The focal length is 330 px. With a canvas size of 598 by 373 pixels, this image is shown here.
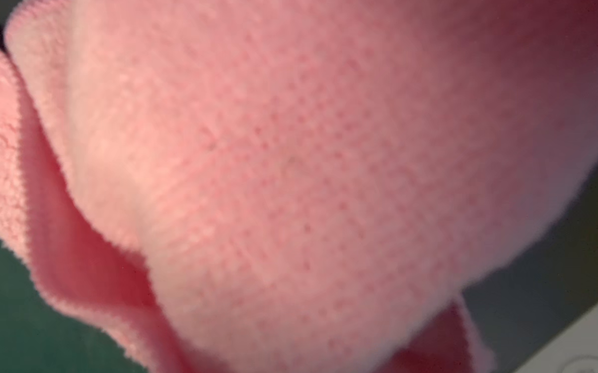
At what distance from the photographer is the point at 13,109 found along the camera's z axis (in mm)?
65

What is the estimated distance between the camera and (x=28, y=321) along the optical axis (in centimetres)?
11.8

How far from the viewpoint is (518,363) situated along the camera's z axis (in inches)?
4.37

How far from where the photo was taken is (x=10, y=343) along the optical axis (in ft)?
0.399

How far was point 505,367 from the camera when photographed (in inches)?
4.38

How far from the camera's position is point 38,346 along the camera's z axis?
0.399ft

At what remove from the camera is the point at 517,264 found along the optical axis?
0.336 ft

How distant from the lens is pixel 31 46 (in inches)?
2.37

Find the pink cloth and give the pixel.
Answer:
[321,133]
